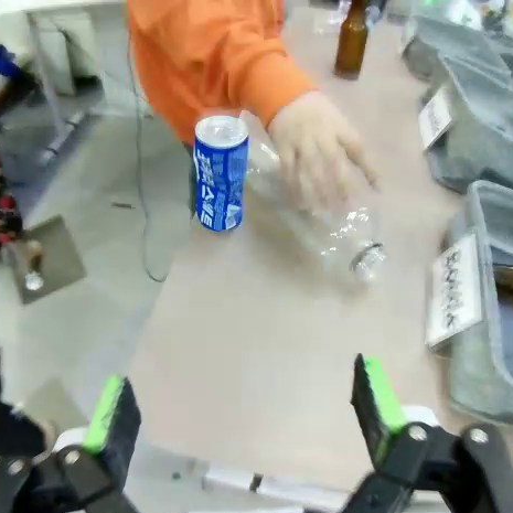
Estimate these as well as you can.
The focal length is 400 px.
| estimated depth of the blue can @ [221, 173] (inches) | 15 |
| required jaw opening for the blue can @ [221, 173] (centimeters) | 6 |
